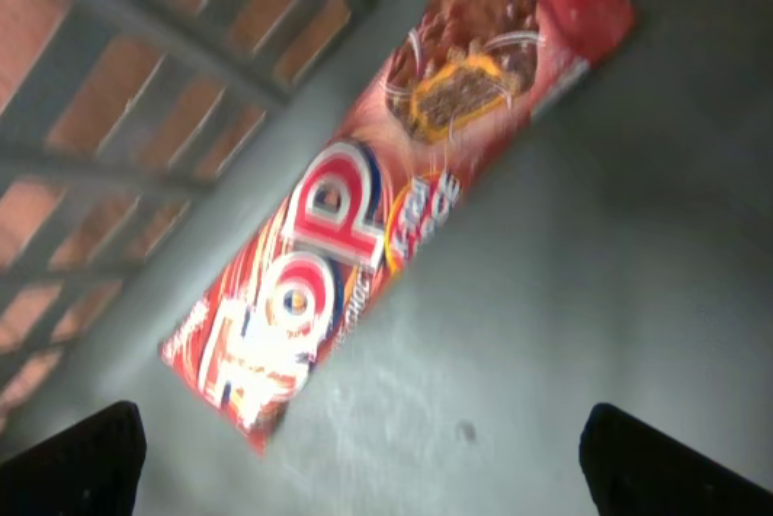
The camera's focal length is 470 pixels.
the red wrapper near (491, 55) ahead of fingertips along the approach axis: 6.7 cm
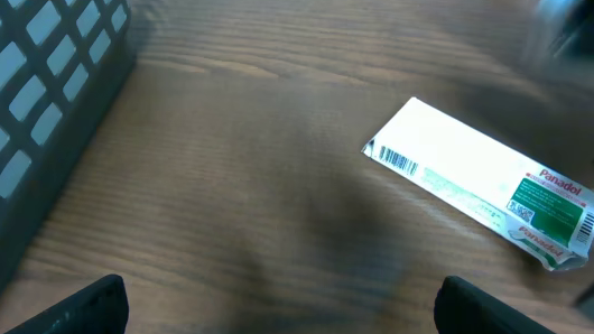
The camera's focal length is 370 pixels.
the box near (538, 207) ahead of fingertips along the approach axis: 10.2 cm
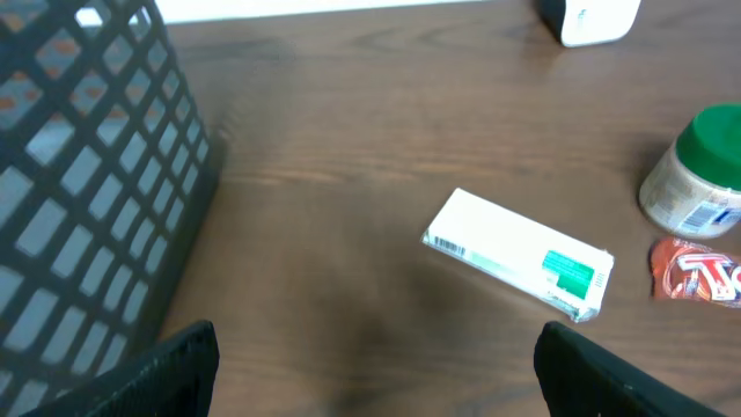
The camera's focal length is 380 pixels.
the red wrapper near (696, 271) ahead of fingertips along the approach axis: 14.9 cm
